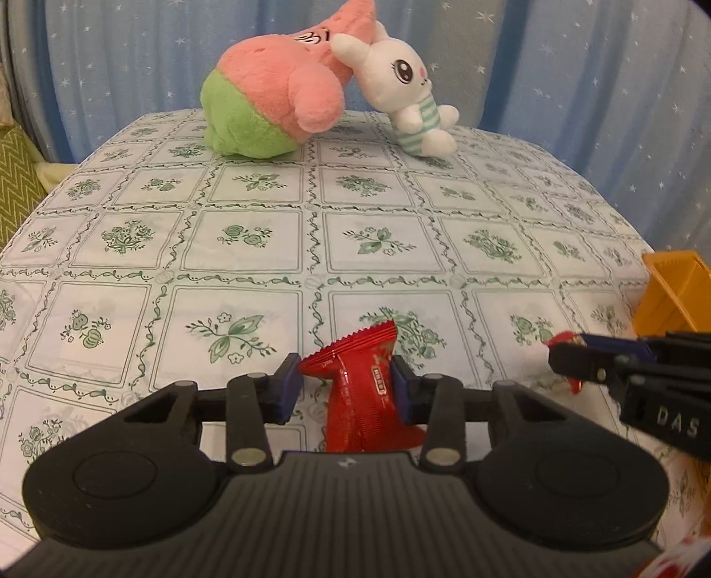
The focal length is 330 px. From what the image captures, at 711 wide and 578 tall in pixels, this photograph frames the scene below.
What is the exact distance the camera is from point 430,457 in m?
0.06

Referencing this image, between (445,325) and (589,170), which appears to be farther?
(589,170)

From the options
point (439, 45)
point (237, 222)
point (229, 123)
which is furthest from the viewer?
point (439, 45)

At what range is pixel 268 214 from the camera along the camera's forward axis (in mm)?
261

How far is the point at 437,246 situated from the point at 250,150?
0.20 metres

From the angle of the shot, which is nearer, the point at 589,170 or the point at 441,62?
the point at 441,62

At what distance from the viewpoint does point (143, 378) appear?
151mm

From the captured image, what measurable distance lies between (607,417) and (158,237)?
354 mm

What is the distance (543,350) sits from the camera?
197mm

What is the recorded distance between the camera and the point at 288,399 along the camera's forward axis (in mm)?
108

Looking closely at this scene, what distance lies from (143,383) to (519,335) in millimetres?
234

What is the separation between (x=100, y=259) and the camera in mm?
202

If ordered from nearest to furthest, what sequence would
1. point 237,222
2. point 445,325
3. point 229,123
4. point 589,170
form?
point 445,325 → point 237,222 → point 229,123 → point 589,170

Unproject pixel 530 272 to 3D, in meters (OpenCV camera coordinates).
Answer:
(0.157, -0.008, 0.253)

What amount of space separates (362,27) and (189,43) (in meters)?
0.50

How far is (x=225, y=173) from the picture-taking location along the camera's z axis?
0.31 metres

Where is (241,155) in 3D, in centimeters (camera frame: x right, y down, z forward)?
(-11.7, -13.9, 33.7)

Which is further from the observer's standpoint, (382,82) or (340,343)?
(382,82)

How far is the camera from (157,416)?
79mm

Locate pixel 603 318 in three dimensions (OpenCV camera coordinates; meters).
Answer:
(0.224, 0.032, 0.225)

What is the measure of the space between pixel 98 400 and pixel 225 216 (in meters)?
0.17

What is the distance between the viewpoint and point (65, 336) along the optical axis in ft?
0.51

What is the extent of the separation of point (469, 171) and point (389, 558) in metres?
0.42
